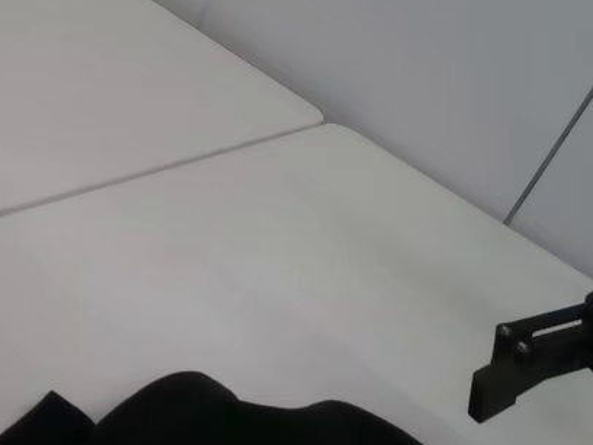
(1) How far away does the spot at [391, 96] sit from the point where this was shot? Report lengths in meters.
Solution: The estimated depth of the spot at [391, 96] from the camera is 0.855 m.
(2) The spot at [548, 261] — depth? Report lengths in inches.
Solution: From the lens, the spot at [548, 261] is about 31.5 in away.
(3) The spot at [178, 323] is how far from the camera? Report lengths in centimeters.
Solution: The spot at [178, 323] lies at roughly 46.4 cm from the camera.
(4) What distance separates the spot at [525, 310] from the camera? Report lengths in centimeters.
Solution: The camera is separated from the spot at [525, 310] by 68.2 cm.
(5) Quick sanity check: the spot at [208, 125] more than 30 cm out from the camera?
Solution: Yes.
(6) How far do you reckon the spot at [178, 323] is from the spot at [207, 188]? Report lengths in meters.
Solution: The vector from the spot at [178, 323] to the spot at [207, 188] has a length of 0.173 m.
